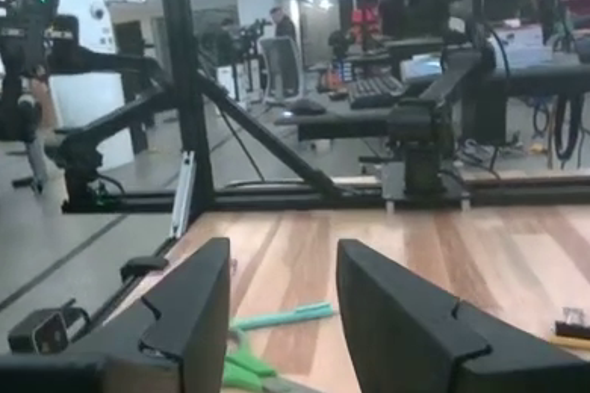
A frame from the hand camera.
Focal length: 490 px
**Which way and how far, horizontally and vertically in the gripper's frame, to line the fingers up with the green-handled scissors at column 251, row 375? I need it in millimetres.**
1 mm to the right; 248 mm down

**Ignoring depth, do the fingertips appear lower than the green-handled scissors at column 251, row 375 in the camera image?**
no

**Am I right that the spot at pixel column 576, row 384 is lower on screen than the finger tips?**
yes

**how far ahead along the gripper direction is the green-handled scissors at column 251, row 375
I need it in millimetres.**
230 mm

